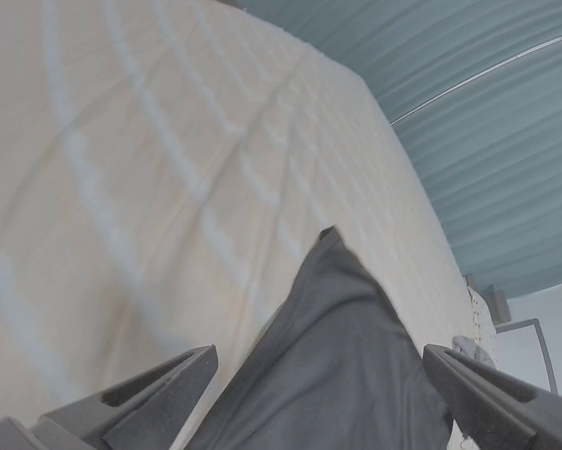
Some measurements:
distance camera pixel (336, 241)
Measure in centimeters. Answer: 27.9
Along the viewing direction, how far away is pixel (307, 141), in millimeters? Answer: 352
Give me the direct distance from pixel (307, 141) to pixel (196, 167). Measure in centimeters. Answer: 21.0
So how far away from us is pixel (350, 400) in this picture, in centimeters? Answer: 19.9
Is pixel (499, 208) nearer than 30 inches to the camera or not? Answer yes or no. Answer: No
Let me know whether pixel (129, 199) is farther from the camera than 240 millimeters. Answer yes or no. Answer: No
